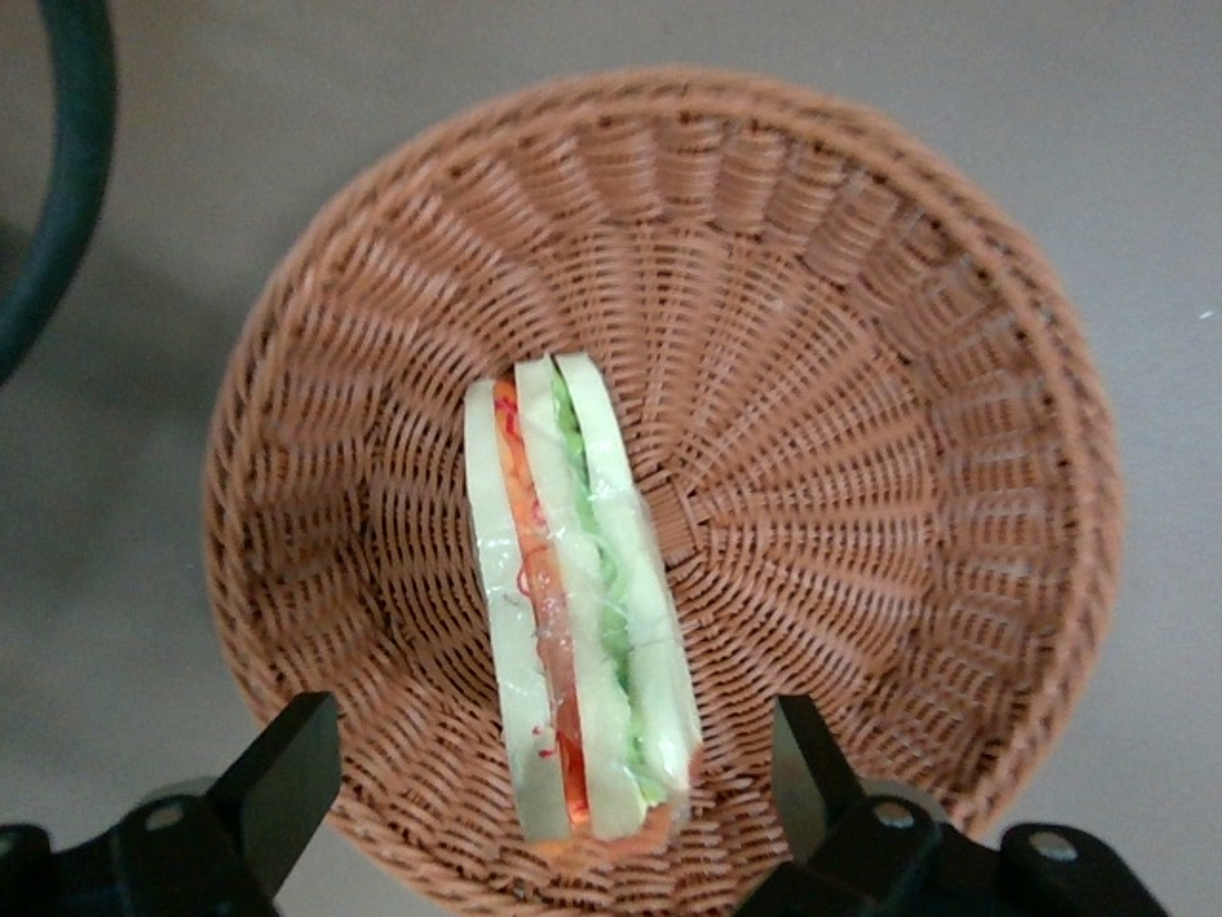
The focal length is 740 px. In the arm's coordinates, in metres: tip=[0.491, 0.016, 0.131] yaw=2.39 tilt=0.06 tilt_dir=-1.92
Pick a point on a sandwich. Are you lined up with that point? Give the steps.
Sandwich: pixel (575, 612)
Going straight down, the gripper lands at: (574, 640)
Error right in the image ≈ 0.000 m
Error up in the image ≈ 0.007 m
Image right, in the arm's axes = (cos(yaw), sin(yaw)) = (cos(2.39), sin(2.39)) = (-0.731, 0.683)
Image up, in the arm's axes = (-sin(yaw), cos(yaw)) = (-0.683, -0.731)
Move = error right × image right + error up × image up = 0.000 × (-0.731, 0.683) + 0.007 × (-0.683, -0.731) = (-0.005, -0.005) m
New position = tip + move = (0.491, 0.016) + (-0.005, -0.005) = (0.486, 0.011) m
Length of the move = √((-0.005)² + (-0.005)²) = 0.007 m
Lined up (within 0.02 m)? 0.007 < 0.02, so yes
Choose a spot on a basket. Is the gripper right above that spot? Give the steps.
Basket: pixel (860, 480)
Going straight down, the gripper lands at: (574, 640)
Error right in the image ≈ 0.101 m
Error up in the image ≈ 0.034 m
Image right, in the arm's axes = (cos(yaw), sin(yaw)) = (cos(2.39), sin(2.39)) = (-0.731, 0.683)
Image up, in the arm's axes = (-sin(yaw), cos(yaw)) = (-0.683, -0.731)
Move = error right × image right + error up × image up = 0.101 × (-0.731, 0.683) + 0.034 × (-0.683, -0.731) = (-0.097, 0.044) m
New position = tip + move = (0.491, 0.016) + (-0.097, 0.044) = (0.394, 0.060) m
Length of the move = √((-0.097)² + 0.044²) = 0.107 m
Lined up (within 0.02 m)? 0.107 ≥ 0.02, so no
